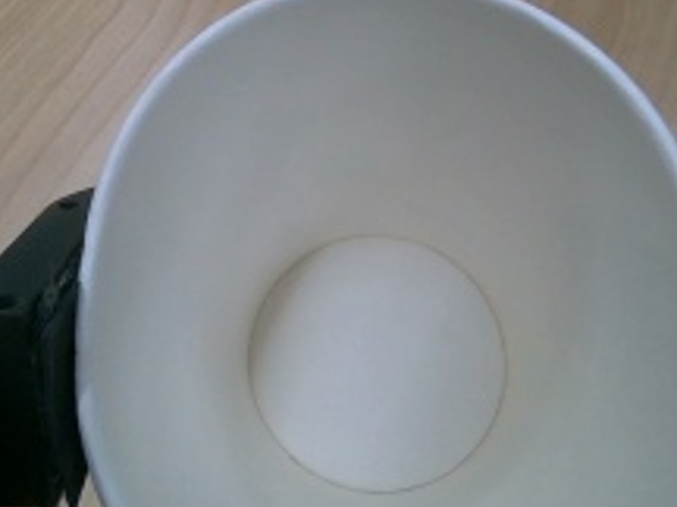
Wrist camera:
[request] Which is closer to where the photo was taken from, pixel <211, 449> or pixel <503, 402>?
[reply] pixel <211, 449>
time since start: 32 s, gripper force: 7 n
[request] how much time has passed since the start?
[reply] 32 s
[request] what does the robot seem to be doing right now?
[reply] it seems to be reaching for or gripping a paper cup.
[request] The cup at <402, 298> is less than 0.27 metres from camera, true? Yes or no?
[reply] yes
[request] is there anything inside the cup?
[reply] no, the cup looks empty.
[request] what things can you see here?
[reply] a white paper cup, a wooden surface, a black gripper part
